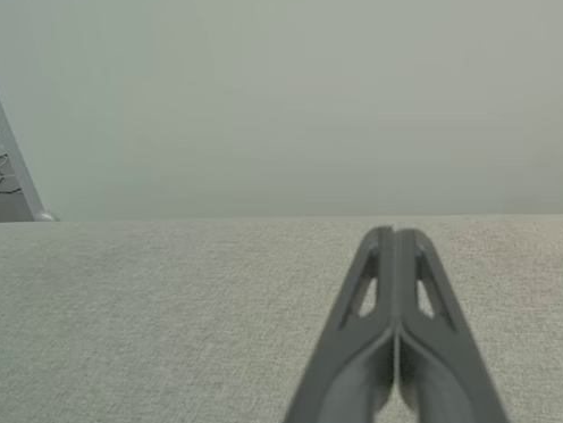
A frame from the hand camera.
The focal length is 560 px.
Prompt: Which of the surface at (241, 107) and the surface at (5, 342) is the camera farther from?
1) the surface at (241, 107) 2) the surface at (5, 342)
Response: 1

Prompt: How much distance separates the camera from the surface at (308, 328)?
1) 354 mm 2) 2354 mm 3) 1251 mm 4) 665 mm
Response: 1

Prompt: How big is the depth gap between the surface at (275, 263) and the surface at (213, 357)?
1) 93 mm 2) 48 mm
Response: 1

Prompt: The surface at (481, 200) is how far from the camera?
1) 399 mm 2) 141 mm 3) 237 mm 4) 672 mm
Response: 4

Prompt: how far between the surface at (5, 342) and the surface at (275, 263)
1) 187 mm 2) 355 mm 3) 675 mm 4) 98 mm
Response: 1

Prompt: Depth estimate for the surface at (555, 416), please.
1) 255 mm 2) 400 mm
Response: 1

Prompt: The surface at (481, 200) and the surface at (555, 416): distance?
1) 448 mm 2) 1461 mm 3) 809 mm
Response: 1

